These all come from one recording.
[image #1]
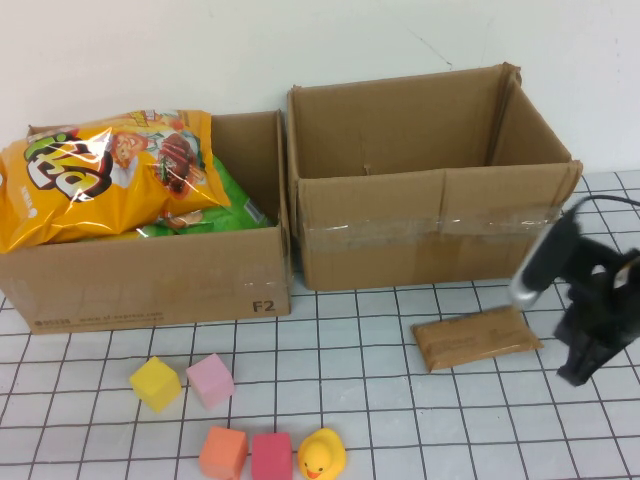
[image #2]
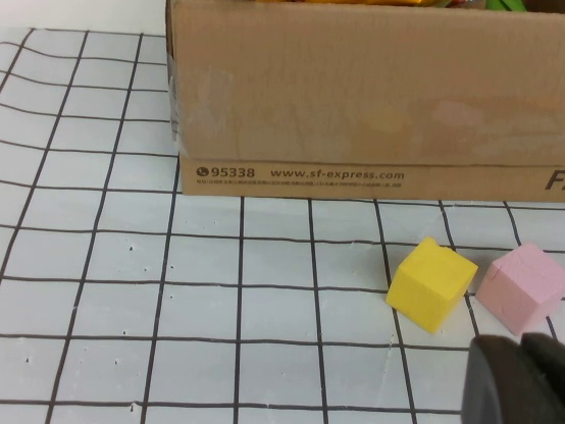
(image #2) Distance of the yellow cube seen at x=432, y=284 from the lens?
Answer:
36.4 cm
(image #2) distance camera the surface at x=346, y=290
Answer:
40.2 cm
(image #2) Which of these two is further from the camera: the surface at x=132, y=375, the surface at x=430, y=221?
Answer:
the surface at x=430, y=221
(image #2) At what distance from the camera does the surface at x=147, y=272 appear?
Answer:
39.9 cm
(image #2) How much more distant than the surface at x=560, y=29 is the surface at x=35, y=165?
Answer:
10.2 cm
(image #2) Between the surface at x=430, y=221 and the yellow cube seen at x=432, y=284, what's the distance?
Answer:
9.9 cm
